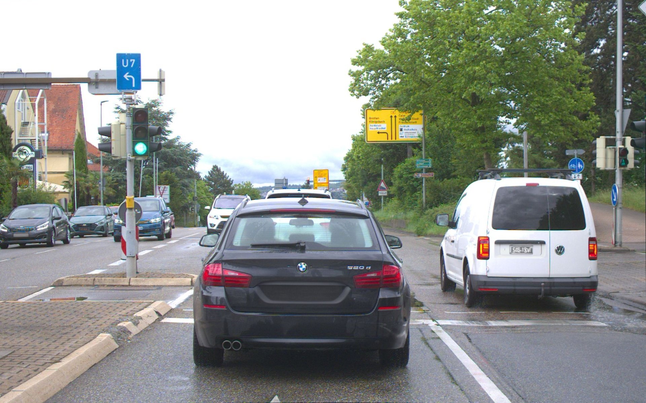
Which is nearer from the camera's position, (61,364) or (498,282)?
(61,364)

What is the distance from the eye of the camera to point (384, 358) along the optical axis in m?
9.74

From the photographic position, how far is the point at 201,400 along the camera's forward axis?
8.63 m

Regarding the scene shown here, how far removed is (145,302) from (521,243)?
16.9 feet

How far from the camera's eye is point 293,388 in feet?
29.3

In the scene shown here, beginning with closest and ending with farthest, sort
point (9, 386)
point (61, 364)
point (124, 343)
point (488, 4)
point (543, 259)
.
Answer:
point (9, 386), point (61, 364), point (124, 343), point (543, 259), point (488, 4)

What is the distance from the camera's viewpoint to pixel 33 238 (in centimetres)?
3806

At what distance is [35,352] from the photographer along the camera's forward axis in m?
10.0

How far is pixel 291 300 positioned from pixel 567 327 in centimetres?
571

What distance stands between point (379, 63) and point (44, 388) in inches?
1820

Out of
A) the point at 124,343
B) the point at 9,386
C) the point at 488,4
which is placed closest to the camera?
the point at 9,386

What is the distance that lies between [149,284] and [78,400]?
10.7m

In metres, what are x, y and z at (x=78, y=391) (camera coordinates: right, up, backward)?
(-1.84, -1.47, -8.76)

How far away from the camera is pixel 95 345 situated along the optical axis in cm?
1054

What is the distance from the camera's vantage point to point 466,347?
11558mm

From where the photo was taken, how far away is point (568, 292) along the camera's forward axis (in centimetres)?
1474

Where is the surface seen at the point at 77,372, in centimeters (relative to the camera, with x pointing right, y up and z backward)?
(-194, -139, -918)

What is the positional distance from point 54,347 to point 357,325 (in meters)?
3.12

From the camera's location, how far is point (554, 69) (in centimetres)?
5123

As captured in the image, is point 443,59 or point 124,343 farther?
point 443,59

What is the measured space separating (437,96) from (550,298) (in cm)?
3942

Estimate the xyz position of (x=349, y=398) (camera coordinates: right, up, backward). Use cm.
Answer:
(21, -150, -867)
